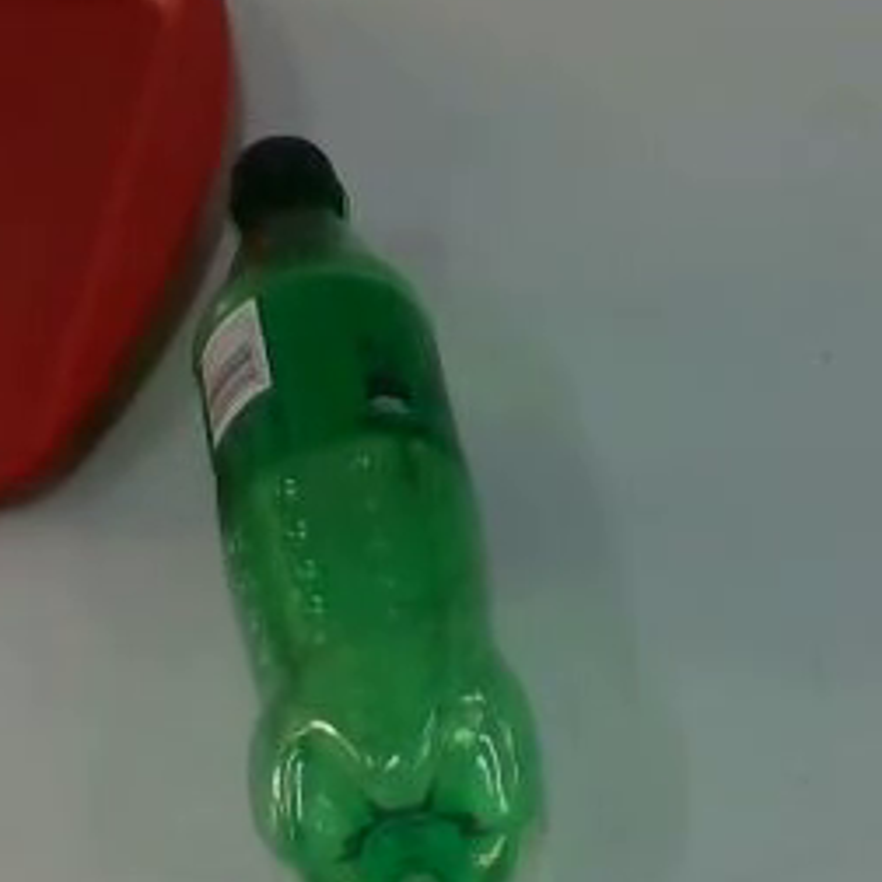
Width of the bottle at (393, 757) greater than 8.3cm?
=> no
